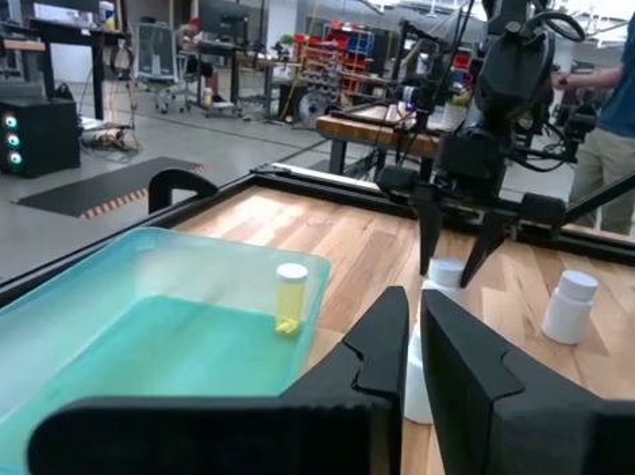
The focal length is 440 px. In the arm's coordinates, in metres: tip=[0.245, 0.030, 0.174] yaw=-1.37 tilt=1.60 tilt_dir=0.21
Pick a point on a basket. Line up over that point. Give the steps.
Basket: at (145, 327)
Spot straight below the gripper: below the image
Error right in the image ≈ -0.192 m
Error up in the image ≈ 0.238 m
Image right, in the arm's axes = (cos(yaw), sin(yaw)) = (cos(-1.37), sin(-1.37)) = (0.199, -0.980)
Image up, in the arm's axes = (-sin(yaw), cos(yaw)) = (0.980, 0.199)
Move = error right × image right + error up × image up = -0.192 × (0.199, -0.980) + 0.238 × (0.980, 0.199) = (0.195, 0.236) m
Target = tip + move = (0.245, 0.030) + (0.195, 0.236) = (0.440, 0.266) m
Distance to move = √(0.195² + 0.236²) = 0.306 m
Lined up before moving (within 0.02 m)? 0.306 ≥ 0.02, so no
